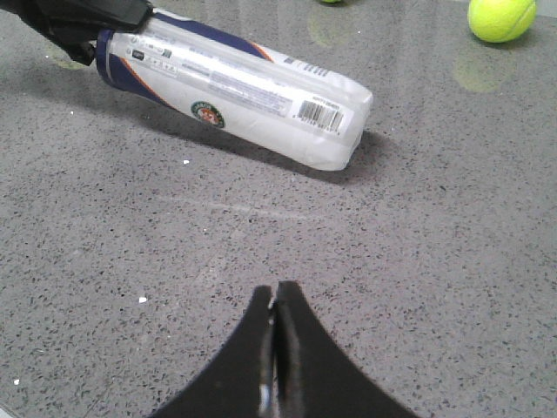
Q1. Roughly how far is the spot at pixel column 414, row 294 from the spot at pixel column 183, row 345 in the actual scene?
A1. 14.6 cm

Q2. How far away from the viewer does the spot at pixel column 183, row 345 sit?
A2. 25.5 cm

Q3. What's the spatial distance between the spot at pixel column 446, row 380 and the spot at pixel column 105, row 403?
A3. 18.5 cm

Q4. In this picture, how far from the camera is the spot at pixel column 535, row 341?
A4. 24.9 cm

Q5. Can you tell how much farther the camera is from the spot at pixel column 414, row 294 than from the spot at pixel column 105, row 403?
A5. 3.9 cm

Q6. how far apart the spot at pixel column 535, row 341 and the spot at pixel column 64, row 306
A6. 28.6 cm

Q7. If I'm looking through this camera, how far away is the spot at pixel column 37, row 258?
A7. 30.2 cm

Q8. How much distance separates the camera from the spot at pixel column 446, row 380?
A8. 23.5 cm

